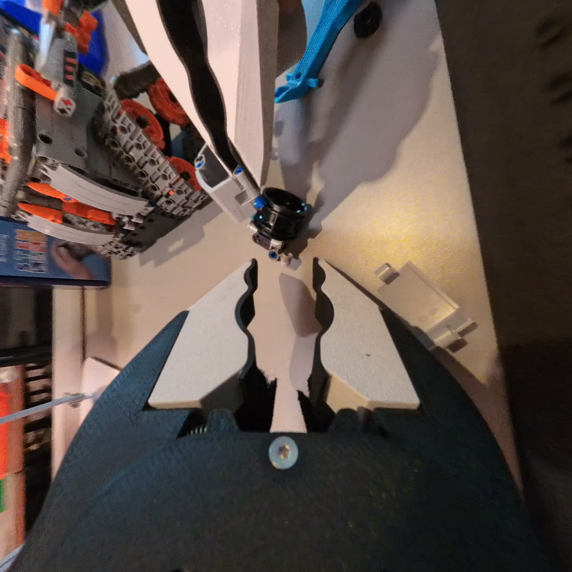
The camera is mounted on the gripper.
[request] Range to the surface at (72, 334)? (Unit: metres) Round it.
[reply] 0.42m
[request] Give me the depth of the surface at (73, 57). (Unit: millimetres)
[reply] 152mm
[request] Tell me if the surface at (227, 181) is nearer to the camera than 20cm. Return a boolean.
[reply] true
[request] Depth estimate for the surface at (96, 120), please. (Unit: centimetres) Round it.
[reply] 17cm
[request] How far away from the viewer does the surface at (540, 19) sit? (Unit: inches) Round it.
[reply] 3in
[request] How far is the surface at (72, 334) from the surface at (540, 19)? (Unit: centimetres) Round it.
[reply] 59cm
